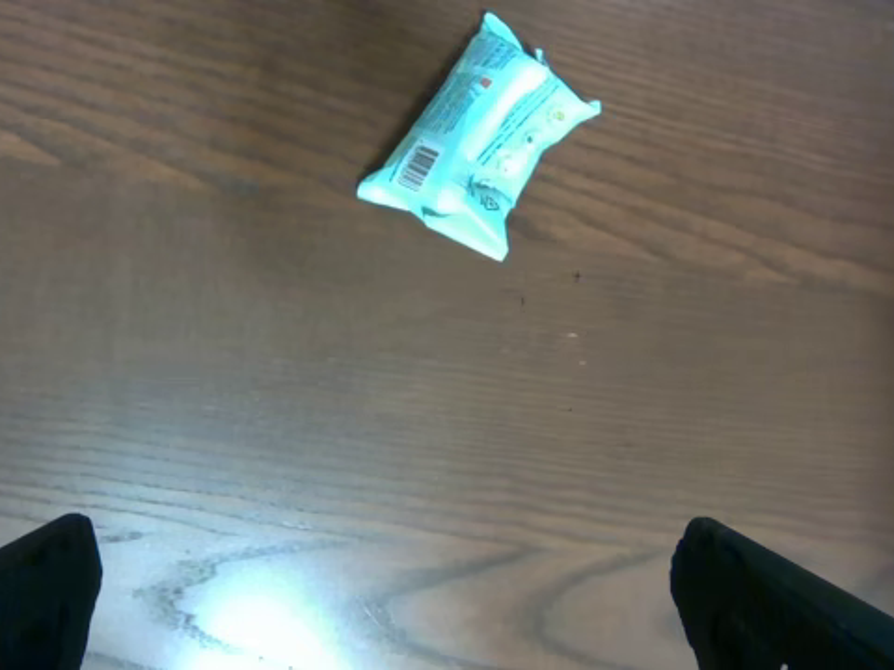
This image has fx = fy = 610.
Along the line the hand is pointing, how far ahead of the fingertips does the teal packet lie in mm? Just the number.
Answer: 268
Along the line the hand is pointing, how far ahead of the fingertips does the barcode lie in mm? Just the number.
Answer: 244
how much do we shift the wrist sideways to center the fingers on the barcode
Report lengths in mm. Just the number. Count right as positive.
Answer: +18
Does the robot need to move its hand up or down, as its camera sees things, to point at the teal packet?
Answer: up
